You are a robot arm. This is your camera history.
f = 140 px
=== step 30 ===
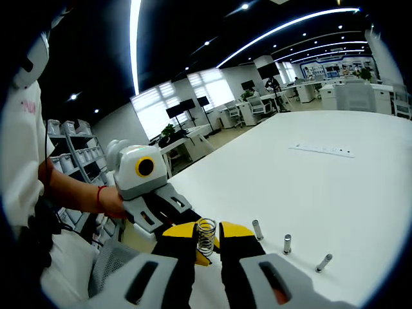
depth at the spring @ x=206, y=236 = 4.1 inches
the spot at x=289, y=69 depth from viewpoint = 199.8 inches
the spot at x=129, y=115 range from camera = 150.3 inches
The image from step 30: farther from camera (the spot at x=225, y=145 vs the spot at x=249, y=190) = the spot at x=225, y=145
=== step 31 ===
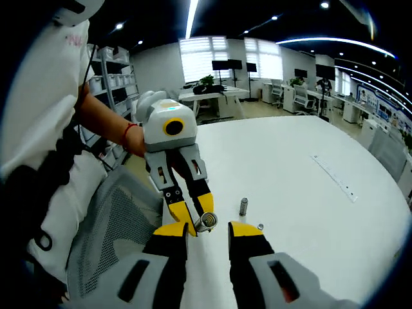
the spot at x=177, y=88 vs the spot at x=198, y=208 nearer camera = the spot at x=198, y=208
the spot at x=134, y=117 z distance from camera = 68.4 inches
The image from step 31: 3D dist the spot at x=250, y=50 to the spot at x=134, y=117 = 178.4 inches
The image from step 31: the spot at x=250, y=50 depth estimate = 137.9 inches
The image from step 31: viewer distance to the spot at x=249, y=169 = 17.6 inches
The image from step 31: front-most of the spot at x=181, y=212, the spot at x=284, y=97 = the spot at x=181, y=212
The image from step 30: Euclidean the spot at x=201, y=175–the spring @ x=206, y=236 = 21.2 inches
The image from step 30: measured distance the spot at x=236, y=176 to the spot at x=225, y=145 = 16.0 inches
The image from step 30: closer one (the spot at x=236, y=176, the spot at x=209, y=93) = the spot at x=236, y=176
